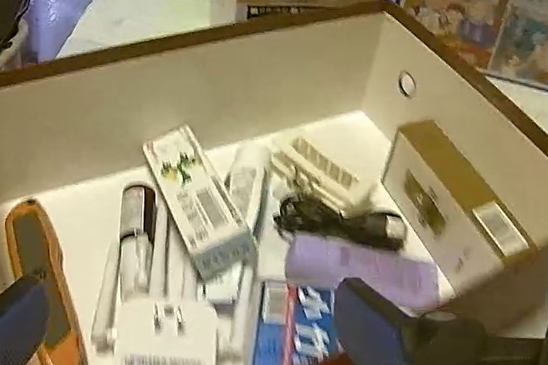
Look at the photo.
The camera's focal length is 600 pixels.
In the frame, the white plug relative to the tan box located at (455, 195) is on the left.
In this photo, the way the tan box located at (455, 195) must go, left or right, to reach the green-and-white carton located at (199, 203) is left.
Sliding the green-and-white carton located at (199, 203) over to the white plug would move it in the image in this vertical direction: down.
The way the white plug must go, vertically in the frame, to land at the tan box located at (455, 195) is up.
